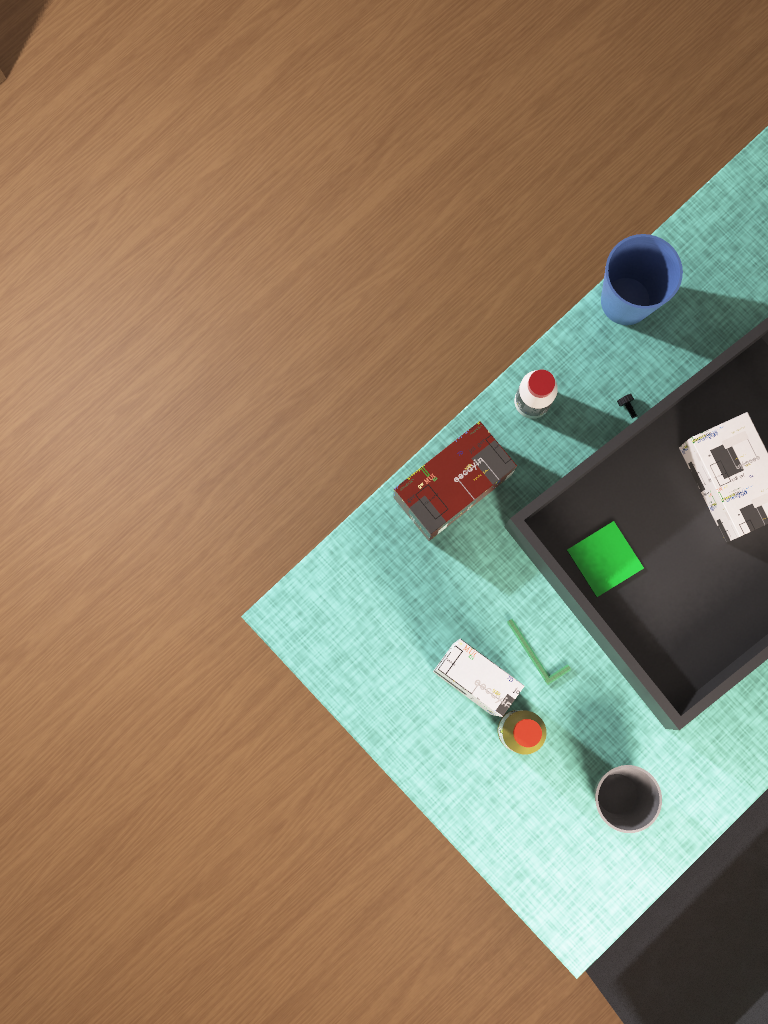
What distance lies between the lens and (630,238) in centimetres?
150.1

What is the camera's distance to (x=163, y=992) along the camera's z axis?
2329mm

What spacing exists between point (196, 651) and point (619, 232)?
3.674ft

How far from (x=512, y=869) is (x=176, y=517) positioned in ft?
3.75

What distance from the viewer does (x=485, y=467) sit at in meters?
1.51

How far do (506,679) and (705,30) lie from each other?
66.86 inches

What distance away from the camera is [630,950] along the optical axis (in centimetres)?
213.8

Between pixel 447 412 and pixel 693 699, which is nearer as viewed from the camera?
pixel 693 699

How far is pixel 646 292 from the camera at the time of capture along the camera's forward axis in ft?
5.27

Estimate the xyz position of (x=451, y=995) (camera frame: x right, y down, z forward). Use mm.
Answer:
(119, 851, 2328)

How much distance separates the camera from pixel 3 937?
2.34 m

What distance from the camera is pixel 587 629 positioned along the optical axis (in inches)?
60.82

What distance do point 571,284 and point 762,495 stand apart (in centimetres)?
108.1

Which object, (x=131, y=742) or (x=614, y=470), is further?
(x=131, y=742)

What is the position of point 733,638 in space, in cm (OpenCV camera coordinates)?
(40.9, 14.8, 155.0)

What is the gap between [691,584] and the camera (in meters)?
1.56
